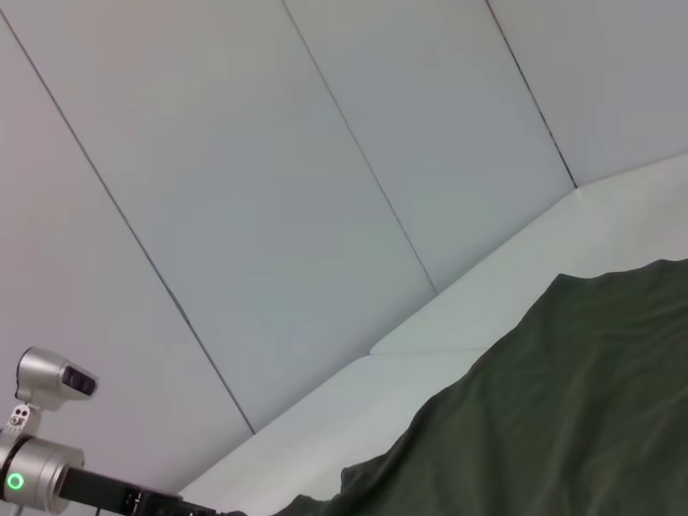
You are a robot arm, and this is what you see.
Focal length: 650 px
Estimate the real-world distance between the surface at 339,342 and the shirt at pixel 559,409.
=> about 0.541 metres
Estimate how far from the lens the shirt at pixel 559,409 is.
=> about 0.525 metres
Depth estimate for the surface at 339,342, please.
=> about 1.033 metres
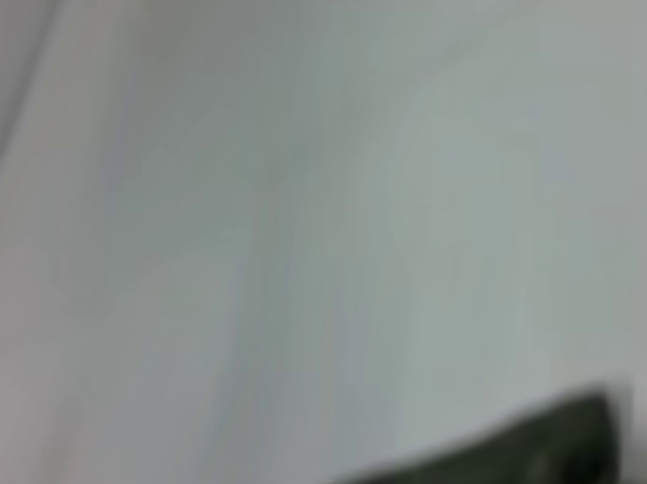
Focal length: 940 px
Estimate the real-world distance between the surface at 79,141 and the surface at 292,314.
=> about 0.481 metres
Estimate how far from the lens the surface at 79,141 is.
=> about 0.879 metres
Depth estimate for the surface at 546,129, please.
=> about 0.381 metres
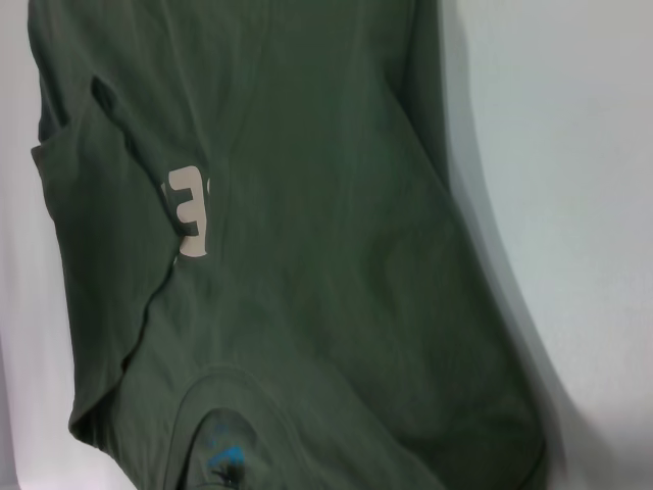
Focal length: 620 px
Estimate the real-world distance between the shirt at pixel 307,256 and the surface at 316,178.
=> about 0.036 metres
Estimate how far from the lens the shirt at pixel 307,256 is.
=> about 0.283 metres
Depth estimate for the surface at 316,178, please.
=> about 0.275 metres
